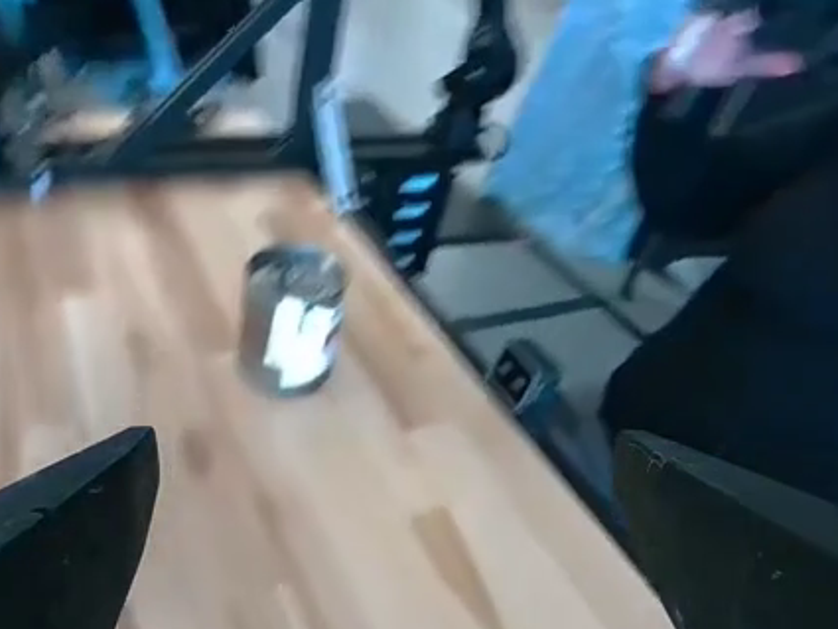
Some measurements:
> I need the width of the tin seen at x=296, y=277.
around 7.4 centimetres
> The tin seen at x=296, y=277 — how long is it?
around 11.9 centimetres
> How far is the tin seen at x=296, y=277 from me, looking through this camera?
around 47.4 centimetres
